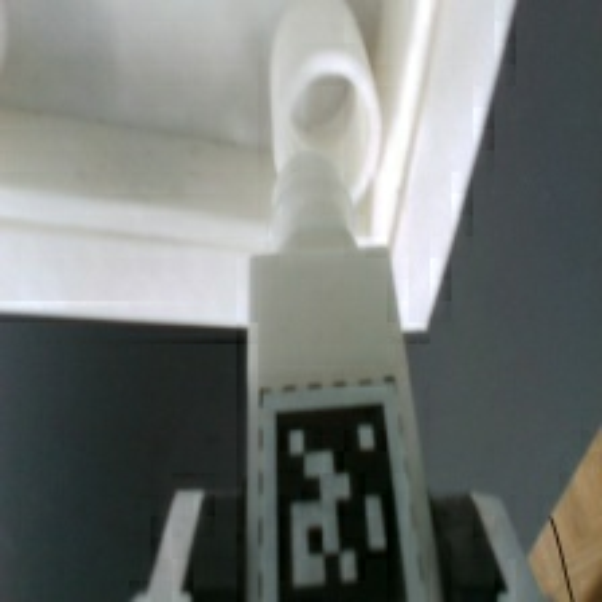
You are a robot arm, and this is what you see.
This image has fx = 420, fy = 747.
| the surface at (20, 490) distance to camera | 23 centimeters. |
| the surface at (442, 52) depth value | 12 centimeters. |
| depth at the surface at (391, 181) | 14 centimeters. |
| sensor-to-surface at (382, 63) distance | 14 centimeters. |
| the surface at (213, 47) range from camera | 14 centimeters. |
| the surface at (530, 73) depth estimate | 16 centimeters. |
